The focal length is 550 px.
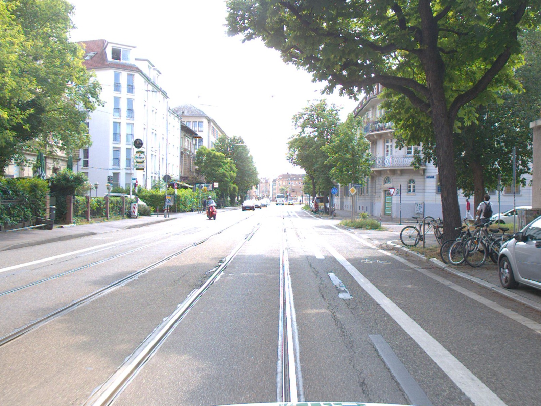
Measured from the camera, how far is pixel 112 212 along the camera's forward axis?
36.1m

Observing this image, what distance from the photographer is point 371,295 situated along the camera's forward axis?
8.83m

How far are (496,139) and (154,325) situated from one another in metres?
29.9

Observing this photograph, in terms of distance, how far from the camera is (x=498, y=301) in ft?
28.7

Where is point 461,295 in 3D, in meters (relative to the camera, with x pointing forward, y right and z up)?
(9.29, 3.28, -1.52)

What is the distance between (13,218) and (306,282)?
671 inches

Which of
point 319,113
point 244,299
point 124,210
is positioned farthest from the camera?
point 319,113

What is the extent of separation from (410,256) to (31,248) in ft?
38.7

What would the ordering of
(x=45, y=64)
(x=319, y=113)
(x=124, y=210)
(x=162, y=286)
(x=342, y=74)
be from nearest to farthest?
1. (x=162, y=286)
2. (x=342, y=74)
3. (x=45, y=64)
4. (x=124, y=210)
5. (x=319, y=113)

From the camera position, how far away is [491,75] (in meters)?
15.0

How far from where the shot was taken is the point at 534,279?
9015 mm

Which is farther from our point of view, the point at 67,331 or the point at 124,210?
the point at 124,210

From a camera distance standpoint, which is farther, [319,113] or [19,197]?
[319,113]

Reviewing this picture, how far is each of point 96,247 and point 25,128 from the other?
22.5ft

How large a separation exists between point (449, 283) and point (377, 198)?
1677 inches

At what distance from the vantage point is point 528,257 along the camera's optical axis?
9.22 metres

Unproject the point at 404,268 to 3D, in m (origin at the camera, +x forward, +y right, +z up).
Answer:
(12.81, 3.16, -1.48)

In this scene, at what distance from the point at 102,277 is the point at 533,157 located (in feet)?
51.3

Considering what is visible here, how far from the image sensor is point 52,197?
28.8 m

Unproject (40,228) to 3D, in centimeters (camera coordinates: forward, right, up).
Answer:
(2497, -1030, -110)

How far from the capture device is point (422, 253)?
51.8 ft

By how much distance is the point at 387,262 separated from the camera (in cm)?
1421

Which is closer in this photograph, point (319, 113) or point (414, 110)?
point (414, 110)
